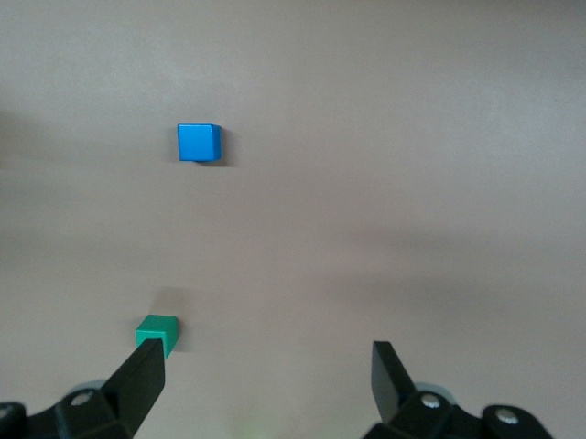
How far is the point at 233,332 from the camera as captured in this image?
602mm

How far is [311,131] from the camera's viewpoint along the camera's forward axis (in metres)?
0.524

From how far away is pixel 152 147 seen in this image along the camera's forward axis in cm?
52.9

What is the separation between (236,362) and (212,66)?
0.482 metres

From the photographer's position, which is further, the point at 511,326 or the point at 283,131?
the point at 511,326

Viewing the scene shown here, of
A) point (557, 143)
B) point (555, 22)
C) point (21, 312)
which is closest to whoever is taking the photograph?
point (555, 22)

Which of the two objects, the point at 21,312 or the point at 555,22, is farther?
the point at 21,312

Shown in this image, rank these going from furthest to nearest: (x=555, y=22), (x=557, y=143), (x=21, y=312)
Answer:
(x=21, y=312) > (x=557, y=143) > (x=555, y=22)

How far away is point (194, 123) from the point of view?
1.575 ft

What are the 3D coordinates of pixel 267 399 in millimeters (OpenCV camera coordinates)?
(-49, 321, 633)

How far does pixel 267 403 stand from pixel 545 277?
52.2 centimetres

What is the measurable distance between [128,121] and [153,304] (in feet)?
0.967

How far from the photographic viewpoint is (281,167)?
1.762 ft

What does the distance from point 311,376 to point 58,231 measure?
0.485m

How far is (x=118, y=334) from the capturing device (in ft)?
1.973

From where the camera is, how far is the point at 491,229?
0.560 meters

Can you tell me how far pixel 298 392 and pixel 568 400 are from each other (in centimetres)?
48.6

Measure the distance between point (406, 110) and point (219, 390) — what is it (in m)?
0.565

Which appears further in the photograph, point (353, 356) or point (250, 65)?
point (353, 356)

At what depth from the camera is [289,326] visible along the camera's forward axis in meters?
0.599

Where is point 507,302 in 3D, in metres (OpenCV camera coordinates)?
(0.356, 0.137, 0.590)

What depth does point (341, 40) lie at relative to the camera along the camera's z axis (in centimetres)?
49.5

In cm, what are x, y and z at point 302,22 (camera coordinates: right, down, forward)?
(1.0, -27.6, 48.9)
